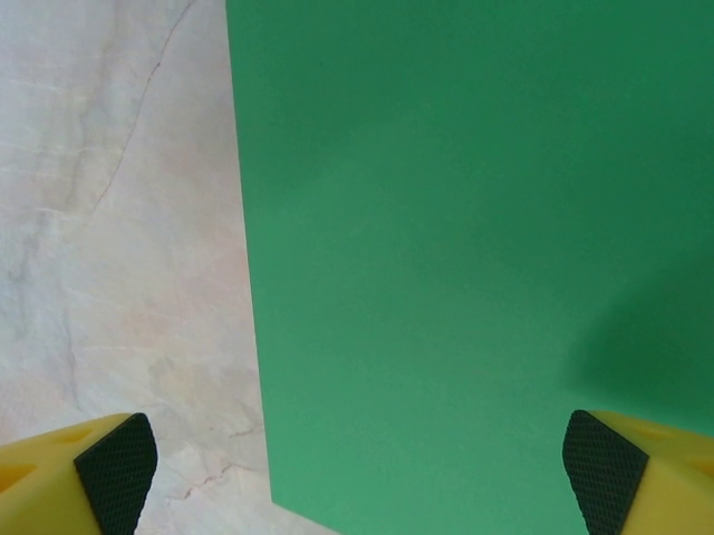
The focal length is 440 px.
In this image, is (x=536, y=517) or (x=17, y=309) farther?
(x=17, y=309)

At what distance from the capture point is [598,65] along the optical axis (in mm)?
76

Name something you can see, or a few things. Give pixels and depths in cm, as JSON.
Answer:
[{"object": "sheet", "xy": [469, 245], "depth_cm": 9.9}]

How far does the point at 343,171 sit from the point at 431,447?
0.271 feet

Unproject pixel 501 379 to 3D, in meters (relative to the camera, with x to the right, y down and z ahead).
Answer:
(0.037, 0.027, 0.109)

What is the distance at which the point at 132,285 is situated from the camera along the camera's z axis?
0.16 m

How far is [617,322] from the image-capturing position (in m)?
0.09

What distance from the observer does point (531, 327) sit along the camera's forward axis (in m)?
0.10

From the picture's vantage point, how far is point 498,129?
87 mm

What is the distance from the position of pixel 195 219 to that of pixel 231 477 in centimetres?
11.4

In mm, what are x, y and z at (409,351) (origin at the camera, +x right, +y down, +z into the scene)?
(16, 22, 117)

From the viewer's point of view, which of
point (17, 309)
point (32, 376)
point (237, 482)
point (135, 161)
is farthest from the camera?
point (32, 376)

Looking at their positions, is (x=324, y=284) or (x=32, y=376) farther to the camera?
(x=32, y=376)

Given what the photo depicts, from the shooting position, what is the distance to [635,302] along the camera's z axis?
88 millimetres

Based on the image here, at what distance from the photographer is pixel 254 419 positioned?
15.9cm

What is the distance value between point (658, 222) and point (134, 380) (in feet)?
0.62

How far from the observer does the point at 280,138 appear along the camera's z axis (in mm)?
109

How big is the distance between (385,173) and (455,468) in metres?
0.09
